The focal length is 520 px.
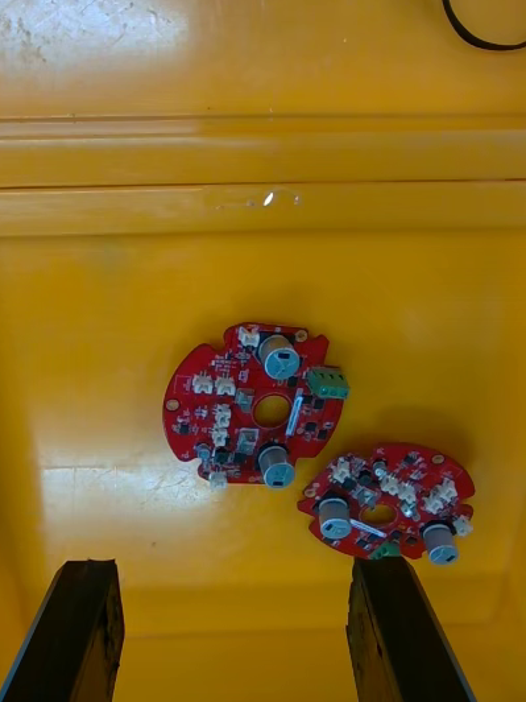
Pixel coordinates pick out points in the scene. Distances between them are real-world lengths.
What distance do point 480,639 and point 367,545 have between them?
0.351 ft

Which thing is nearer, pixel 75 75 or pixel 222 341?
pixel 75 75

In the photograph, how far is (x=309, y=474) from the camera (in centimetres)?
28.9

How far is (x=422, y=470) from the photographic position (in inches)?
10.84

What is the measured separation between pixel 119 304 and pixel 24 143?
0.321 ft

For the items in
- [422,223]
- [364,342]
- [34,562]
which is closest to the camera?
[422,223]

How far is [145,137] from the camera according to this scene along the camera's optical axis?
15.5 cm

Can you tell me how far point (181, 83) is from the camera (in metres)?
0.205

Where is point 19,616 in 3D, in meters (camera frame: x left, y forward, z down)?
(0.150, 0.315, 0.163)

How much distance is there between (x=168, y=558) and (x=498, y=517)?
196 millimetres

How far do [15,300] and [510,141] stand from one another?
212 mm

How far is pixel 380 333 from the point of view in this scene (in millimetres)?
257

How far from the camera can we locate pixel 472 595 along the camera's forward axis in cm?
33.7

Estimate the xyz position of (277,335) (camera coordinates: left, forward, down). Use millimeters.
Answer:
(-7, 241, -7)

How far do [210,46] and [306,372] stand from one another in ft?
0.490

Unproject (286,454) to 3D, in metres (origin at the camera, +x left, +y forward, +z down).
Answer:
(-0.012, 0.266, 0.052)

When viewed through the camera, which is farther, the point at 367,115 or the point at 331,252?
the point at 331,252

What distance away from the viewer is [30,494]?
28.4 cm

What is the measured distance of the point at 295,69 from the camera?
20.6cm

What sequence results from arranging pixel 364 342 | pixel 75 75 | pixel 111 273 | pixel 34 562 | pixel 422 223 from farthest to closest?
1. pixel 34 562
2. pixel 364 342
3. pixel 111 273
4. pixel 75 75
5. pixel 422 223

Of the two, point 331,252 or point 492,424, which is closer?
point 331,252

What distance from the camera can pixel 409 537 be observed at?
0.303 meters

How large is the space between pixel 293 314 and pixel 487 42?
5.42 inches
